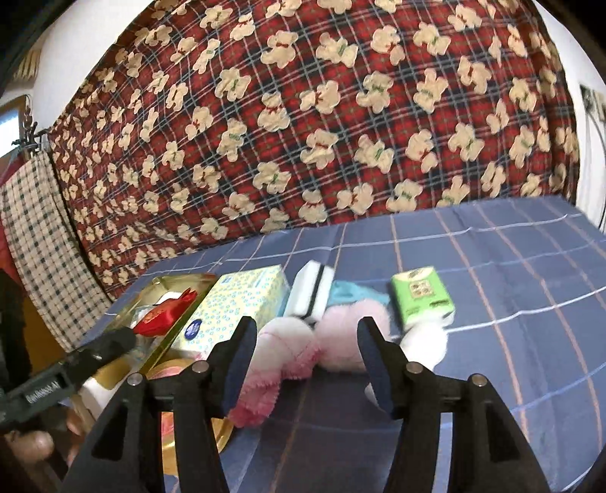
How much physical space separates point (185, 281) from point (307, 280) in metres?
0.252

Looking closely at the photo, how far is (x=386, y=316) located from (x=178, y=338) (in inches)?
8.13

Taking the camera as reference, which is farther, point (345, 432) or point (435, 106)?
point (435, 106)

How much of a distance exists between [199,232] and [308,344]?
1.568 ft

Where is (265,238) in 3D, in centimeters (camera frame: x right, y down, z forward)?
(-8.7, -4.9, 49.6)

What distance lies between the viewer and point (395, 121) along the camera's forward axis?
332 mm

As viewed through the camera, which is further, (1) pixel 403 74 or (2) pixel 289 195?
(2) pixel 289 195

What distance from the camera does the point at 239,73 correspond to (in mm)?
305

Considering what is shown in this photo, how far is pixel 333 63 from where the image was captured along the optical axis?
28.5 cm

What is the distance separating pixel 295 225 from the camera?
0.494m

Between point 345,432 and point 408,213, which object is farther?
point 408,213

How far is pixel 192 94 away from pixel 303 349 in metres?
0.485

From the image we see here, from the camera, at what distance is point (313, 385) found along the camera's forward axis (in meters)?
0.181

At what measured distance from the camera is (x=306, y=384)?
0.184 meters

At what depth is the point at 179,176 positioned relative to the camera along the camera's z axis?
44.7cm

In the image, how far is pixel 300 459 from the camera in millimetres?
123

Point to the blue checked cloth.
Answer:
[511,273]

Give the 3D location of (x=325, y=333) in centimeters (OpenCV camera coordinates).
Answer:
(1.7, 6.3, 19.6)
